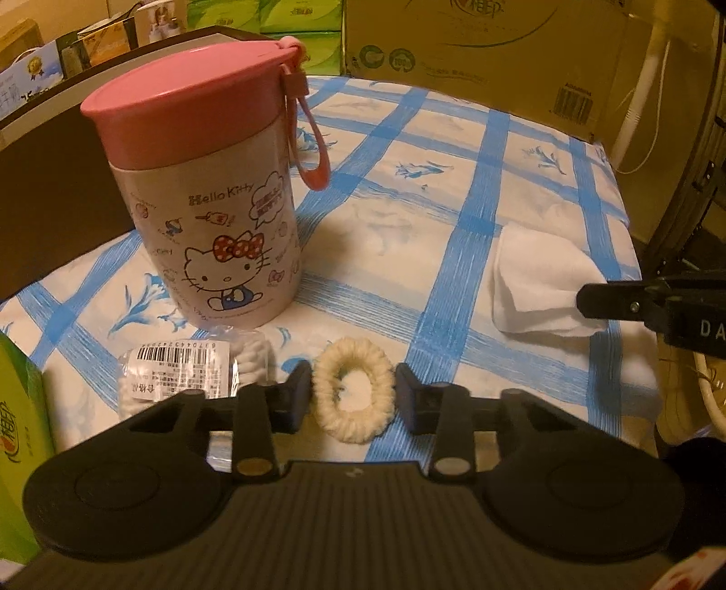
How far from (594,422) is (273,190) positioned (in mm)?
213

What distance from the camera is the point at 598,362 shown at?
172mm

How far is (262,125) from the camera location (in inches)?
4.61

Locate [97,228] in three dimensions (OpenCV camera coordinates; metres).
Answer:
(-0.204, -0.046, 0.210)

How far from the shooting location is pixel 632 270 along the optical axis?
8.43 inches

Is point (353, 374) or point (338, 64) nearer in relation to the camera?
point (353, 374)

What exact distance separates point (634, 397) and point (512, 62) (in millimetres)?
425

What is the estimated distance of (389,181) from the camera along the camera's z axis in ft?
0.904

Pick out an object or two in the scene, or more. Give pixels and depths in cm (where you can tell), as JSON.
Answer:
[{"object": "cream knitted hair ring", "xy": [353, 390]}, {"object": "pink-lidded cartoon canister", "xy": [200, 182], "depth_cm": 11.3}, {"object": "blue-checked cloth-covered table", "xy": [454, 191], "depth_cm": 27.2}]

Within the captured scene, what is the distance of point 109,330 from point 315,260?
0.478ft

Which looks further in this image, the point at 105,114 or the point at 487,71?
the point at 487,71

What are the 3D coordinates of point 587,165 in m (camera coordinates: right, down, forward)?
(0.291, -0.151, 0.327)

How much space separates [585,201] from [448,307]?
22.0cm

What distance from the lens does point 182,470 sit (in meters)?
0.052

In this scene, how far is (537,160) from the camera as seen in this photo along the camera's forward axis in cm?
32.0

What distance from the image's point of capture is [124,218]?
22.1 centimetres

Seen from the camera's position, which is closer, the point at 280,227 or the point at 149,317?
the point at 280,227

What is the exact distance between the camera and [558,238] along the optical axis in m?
0.174
